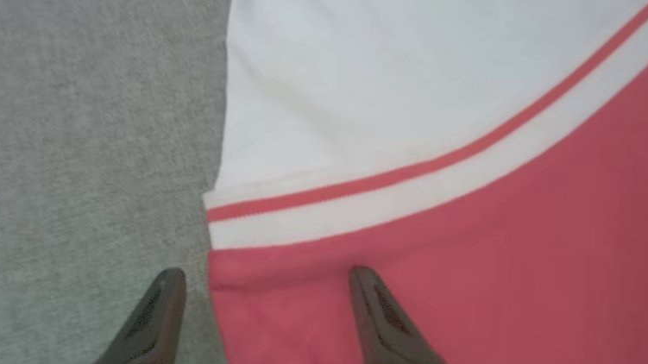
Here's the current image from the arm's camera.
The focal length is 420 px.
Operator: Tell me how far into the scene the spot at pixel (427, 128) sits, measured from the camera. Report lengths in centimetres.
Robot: 14.2 cm.
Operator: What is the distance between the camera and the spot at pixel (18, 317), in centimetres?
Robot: 9.9 cm.
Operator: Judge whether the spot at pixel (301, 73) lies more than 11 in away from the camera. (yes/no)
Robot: No.
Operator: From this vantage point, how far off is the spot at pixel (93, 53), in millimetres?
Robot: 138 mm.
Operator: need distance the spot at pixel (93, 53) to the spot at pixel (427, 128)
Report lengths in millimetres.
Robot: 112 mm.
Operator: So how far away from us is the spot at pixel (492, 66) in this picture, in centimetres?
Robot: 16.0 cm.
